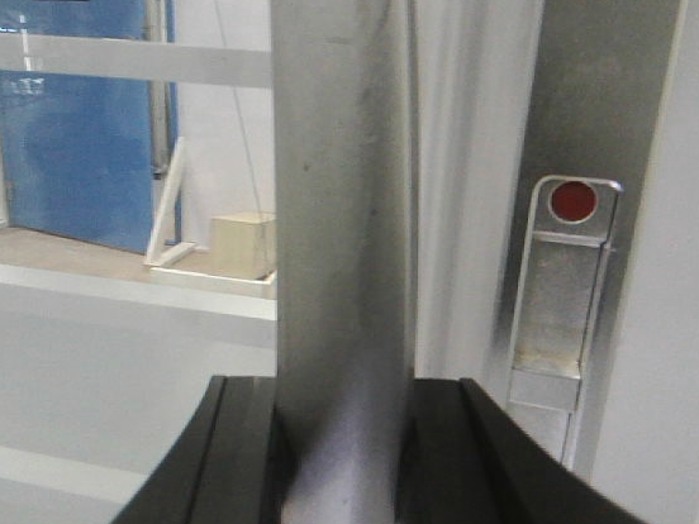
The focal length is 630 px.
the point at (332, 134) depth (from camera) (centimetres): 8.8
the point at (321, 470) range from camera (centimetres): 9.5
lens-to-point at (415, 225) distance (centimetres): 9.6
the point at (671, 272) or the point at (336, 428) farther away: point at (671, 272)
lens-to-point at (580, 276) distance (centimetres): 20.2
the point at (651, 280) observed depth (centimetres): 19.2
